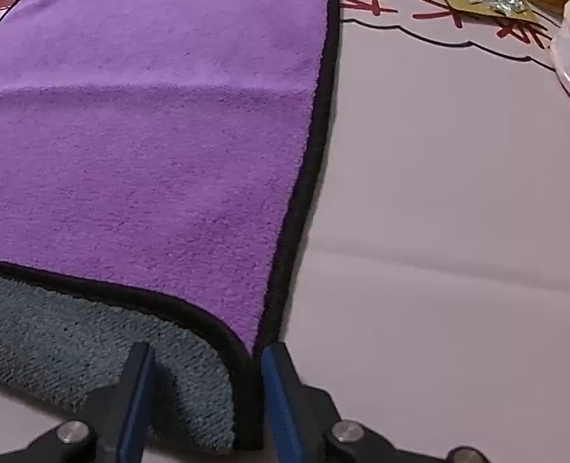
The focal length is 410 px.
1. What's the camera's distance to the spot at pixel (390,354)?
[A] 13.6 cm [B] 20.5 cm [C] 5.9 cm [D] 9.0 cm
[A]
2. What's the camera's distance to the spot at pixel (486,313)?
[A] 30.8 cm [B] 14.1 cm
[B]
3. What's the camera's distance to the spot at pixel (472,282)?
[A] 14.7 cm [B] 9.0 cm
[A]
